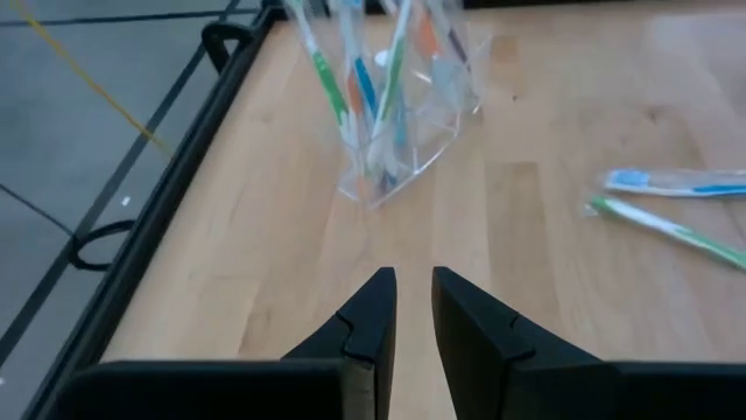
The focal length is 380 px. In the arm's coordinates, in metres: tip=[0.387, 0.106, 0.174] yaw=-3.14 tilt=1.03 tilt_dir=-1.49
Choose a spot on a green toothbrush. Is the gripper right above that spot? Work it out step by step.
Green toothbrush: pixel (610, 205)
Going straight down, the gripper lands at: (429, 407)
Gap right in the picture ~ 0.160 m
Gap up in the picture ~ 0.143 m
Picture right, in the arm's axes = (cos(yaw), sin(yaw)) = (cos(-3.14), sin(-3.14)) = (-1.000, -0.002)
Picture up, in the arm's axes = (-sin(yaw), cos(yaw)) = (0.002, -1.000)
Move = gap right * picture right + gap up * picture up = 0.160 * (-1.000, -0.002) + 0.143 * (0.002, -1.000) = (-0.160, -0.143) m
New position = tip + move = (0.387, 0.106) + (-0.160, -0.143) = (0.227, -0.037) m
Distance to move = sqrt((-0.160)**2 + (-0.143)**2) = 0.215 m
Lined up (within 0.02 m)? 0.215 >= 0.02, so no
